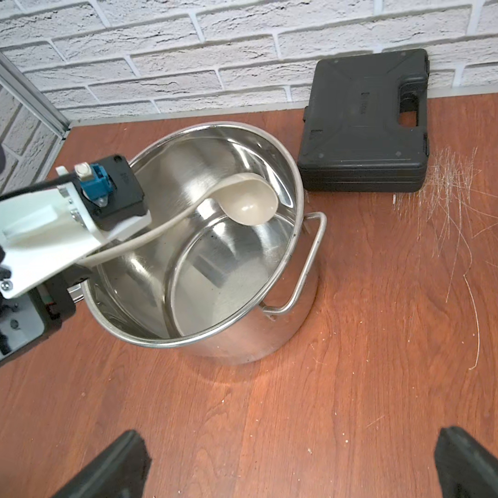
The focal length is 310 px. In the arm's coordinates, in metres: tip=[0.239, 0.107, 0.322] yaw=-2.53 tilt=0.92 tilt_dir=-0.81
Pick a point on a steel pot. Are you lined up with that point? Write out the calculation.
Steel pot: pixel (250, 344)
Going straight down, the gripper lands at: (347, 435)
Gap right in the picture ≈ -0.099 m
Gap up in the picture ≈ 0.085 m
Picture right, in the arm's axes = (cos(yaw), sin(yaw)) = (cos(-2.53), sin(-2.53)) = (-0.819, -0.574)
Picture up, in the arm's axes = (-sin(yaw), cos(yaw)) = (0.574, -0.819)
Move = gap right × picture right + gap up × picture up = -0.099 × (-0.819, -0.574) + 0.085 × (0.574, -0.819) = (0.130, -0.013) m
Target = tip + move = (0.239, 0.107) + (0.130, -0.013) = (0.369, 0.094) m
Distance to move = √(0.130² + (-0.013)²) = 0.131 m
Lined up (within 0.02 m)? 0.131 ≥ 0.02, so no
